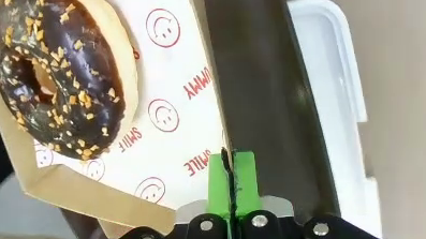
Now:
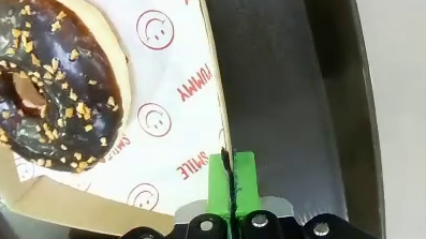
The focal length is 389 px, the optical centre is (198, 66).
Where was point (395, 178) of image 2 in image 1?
[386, 132]
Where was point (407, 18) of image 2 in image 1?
out of view
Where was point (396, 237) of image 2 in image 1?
[393, 196]
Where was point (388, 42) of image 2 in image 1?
[367, 2]
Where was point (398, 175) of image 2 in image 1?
[389, 129]
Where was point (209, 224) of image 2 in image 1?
on the gripper
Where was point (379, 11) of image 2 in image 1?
out of view
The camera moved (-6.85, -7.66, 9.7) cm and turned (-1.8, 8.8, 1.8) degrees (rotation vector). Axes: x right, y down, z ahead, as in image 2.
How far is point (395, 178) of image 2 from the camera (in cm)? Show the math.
Match in image 1: (386, 132)
Lens distortion: too large to triangulate
Depth: about 45.8 cm
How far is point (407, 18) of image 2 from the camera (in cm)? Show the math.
Match in image 1: out of view, so can't triangulate
Depth: about 38.5 cm
